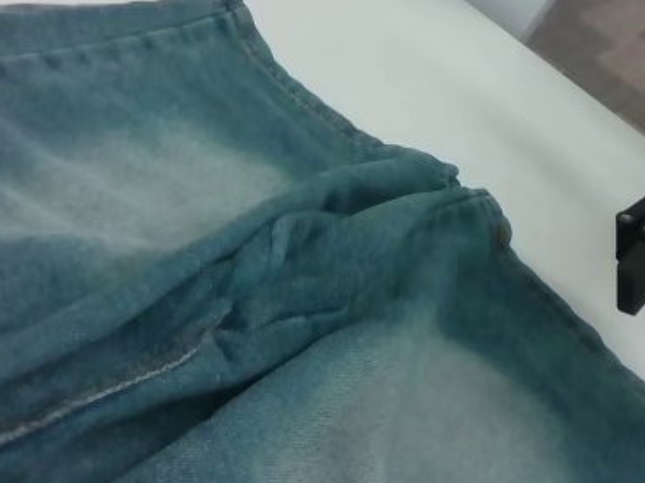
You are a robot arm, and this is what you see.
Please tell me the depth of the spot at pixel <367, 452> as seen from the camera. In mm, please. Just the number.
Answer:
322
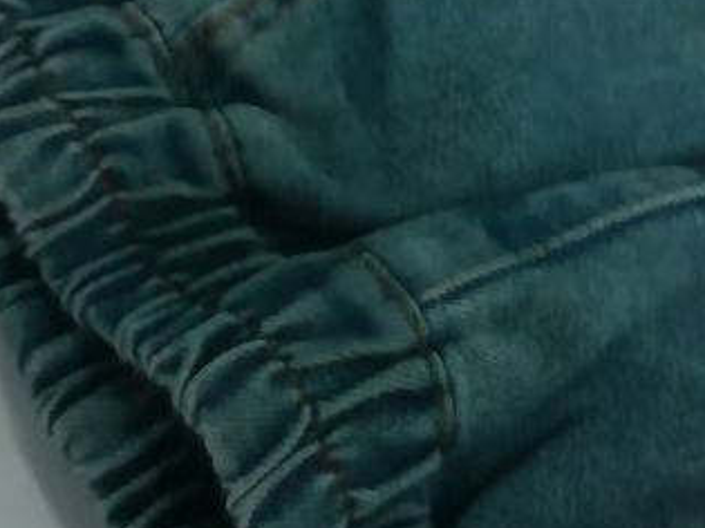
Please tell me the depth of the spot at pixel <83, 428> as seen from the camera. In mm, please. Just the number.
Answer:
206
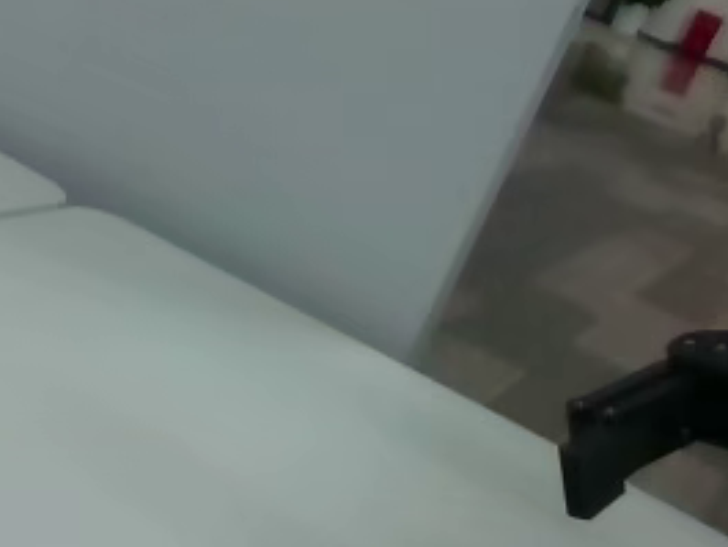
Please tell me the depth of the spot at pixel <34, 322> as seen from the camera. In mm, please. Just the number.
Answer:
712
